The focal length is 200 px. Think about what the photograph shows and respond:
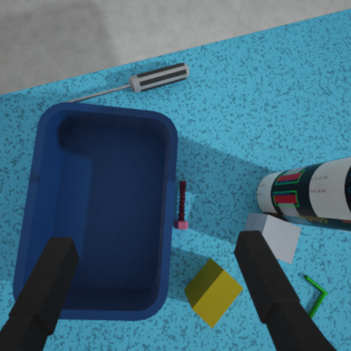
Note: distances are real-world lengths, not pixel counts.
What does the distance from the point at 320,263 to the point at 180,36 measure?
4.061ft

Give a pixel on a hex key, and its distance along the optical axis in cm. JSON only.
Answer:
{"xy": [319, 298], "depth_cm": 22.3}

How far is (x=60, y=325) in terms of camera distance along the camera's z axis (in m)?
0.186

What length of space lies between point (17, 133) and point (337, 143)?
359mm

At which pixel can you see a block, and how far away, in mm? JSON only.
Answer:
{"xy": [212, 292], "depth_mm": 174}

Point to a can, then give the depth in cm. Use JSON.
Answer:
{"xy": [339, 194], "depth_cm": 13.2}

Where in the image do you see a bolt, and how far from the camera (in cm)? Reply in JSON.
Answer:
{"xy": [181, 208], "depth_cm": 20.8}

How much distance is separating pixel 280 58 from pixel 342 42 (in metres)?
0.091

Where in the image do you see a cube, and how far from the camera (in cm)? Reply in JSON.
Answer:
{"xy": [275, 234], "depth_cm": 19.2}

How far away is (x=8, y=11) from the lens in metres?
0.991

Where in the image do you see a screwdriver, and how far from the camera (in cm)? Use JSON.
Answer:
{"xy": [148, 80], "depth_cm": 21.0}

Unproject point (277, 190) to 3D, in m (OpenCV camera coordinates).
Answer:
(0.092, 0.014, 0.191)

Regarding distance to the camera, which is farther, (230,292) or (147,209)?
(147,209)

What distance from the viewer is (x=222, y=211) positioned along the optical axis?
0.729ft

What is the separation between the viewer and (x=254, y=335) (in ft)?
0.694

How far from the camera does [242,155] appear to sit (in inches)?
9.19

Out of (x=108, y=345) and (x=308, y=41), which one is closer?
(x=108, y=345)

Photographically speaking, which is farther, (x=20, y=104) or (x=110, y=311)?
(x=20, y=104)

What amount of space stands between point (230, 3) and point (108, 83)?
1.361 m

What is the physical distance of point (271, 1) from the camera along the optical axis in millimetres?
1226

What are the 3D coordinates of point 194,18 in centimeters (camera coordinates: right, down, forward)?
(10.3, -87.3, 114.0)

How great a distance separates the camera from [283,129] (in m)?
0.245

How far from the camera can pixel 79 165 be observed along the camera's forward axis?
20.3cm
